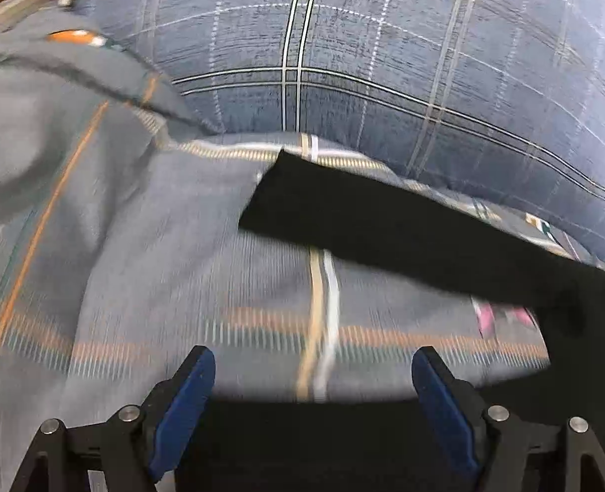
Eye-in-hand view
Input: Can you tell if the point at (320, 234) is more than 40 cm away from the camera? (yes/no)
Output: no
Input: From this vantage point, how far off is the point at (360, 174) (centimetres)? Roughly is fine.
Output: I'd estimate 30 cm.
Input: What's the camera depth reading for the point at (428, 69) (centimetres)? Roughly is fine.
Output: Depth: 26 cm.
